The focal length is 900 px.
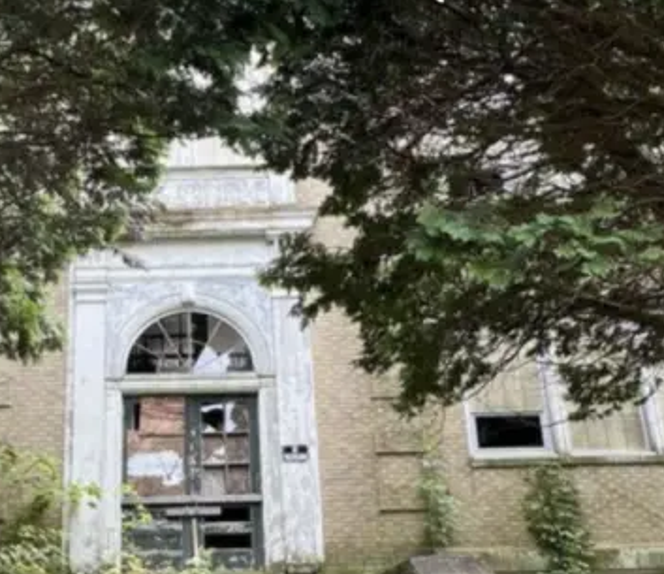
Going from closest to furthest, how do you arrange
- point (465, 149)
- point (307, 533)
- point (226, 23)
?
point (226, 23) → point (465, 149) → point (307, 533)

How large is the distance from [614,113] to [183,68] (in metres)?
2.50

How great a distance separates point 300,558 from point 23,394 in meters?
4.30

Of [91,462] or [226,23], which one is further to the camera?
[91,462]

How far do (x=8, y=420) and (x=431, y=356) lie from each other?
6.94 meters

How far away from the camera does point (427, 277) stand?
602 centimetres

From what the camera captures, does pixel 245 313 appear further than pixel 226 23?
Yes

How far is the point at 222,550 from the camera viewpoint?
11.4 metres

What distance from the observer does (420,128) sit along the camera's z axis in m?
5.99

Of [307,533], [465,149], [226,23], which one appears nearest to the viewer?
[226,23]

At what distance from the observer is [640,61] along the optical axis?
533 cm

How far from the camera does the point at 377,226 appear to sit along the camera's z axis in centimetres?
650

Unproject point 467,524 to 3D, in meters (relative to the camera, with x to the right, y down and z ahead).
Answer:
(1.69, 3.02, 11.62)

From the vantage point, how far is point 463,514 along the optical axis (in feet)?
38.2

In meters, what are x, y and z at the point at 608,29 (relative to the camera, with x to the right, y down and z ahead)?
(1.45, -1.37, 5.23)

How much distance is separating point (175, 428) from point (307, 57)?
747 cm

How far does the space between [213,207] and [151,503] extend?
417 cm

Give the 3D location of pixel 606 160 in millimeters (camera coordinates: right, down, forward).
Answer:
(1652, -758, 5914)

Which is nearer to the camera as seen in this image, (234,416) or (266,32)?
(266,32)

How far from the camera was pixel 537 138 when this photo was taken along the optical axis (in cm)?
581

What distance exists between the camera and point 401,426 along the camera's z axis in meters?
12.0

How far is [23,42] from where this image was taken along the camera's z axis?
4963 mm

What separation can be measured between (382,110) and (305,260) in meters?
1.86
